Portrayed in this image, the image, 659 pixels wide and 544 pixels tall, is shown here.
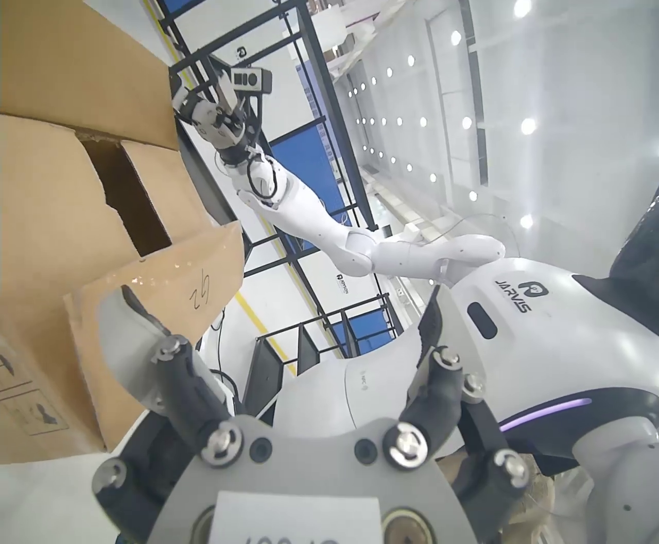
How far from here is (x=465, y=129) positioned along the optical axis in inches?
166.53

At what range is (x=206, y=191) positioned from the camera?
1.185 meters

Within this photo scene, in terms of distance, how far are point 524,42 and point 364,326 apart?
14.765 feet

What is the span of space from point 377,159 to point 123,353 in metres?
6.766

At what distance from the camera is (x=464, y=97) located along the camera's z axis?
12.966ft

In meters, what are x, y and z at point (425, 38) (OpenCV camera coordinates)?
(1.871, -4.014, 3.886)

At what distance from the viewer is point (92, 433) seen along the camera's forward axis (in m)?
0.147

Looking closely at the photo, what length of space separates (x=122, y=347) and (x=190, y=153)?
1344 millimetres

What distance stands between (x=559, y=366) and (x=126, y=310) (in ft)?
1.320

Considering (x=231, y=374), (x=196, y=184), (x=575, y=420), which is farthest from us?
(x=231, y=374)

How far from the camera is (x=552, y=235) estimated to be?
4008 millimetres

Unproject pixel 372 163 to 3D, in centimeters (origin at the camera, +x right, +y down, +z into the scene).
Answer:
(142.7, -279.5, 605.4)

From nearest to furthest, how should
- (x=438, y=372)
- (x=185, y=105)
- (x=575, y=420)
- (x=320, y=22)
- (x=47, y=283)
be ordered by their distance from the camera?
(x=438, y=372) < (x=47, y=283) < (x=575, y=420) < (x=185, y=105) < (x=320, y=22)

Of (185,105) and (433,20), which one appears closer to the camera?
(185,105)

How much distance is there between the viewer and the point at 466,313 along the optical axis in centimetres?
38.9

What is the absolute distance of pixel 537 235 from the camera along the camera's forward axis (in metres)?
4.194

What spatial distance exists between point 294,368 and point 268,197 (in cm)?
205.1

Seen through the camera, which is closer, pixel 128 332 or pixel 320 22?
pixel 128 332

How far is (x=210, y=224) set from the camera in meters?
0.397

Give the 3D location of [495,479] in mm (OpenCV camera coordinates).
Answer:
(46, 51, 58)

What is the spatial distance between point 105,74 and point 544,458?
0.726 metres

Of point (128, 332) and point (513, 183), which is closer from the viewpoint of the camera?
point (128, 332)

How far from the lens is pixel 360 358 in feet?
1.694
